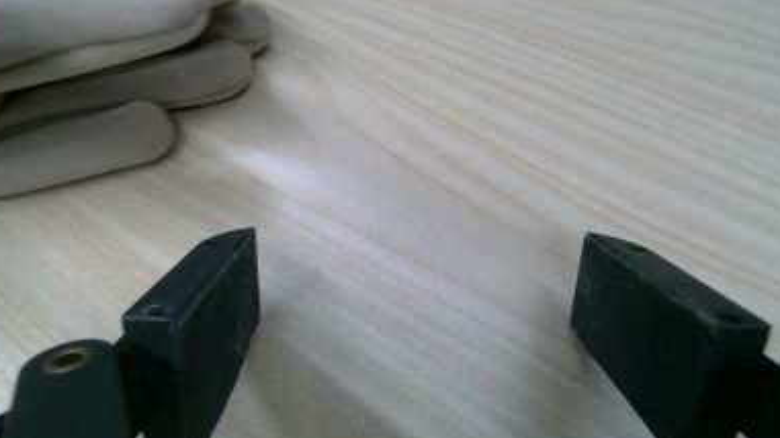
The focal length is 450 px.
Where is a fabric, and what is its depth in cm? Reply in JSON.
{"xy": [84, 146], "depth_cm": 12.1}
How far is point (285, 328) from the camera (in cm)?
10.5
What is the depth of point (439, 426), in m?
0.095
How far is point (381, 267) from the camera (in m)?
0.113
